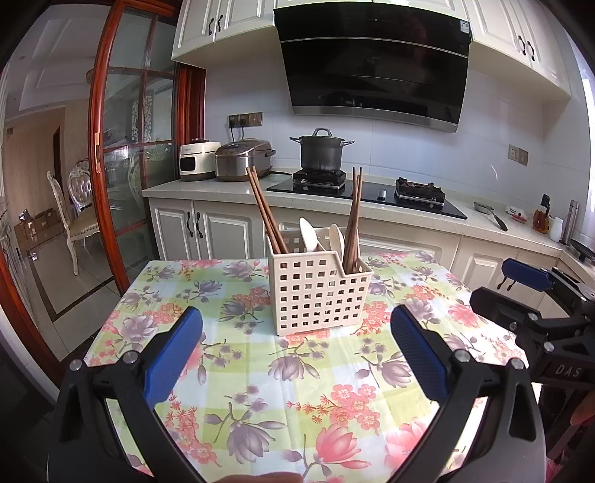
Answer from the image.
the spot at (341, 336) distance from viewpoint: 34 cm.
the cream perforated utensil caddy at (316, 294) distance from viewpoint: 32 cm.
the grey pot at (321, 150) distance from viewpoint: 92 cm.
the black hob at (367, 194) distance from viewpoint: 86 cm.
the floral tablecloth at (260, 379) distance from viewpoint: 27 cm.
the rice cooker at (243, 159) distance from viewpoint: 106 cm.
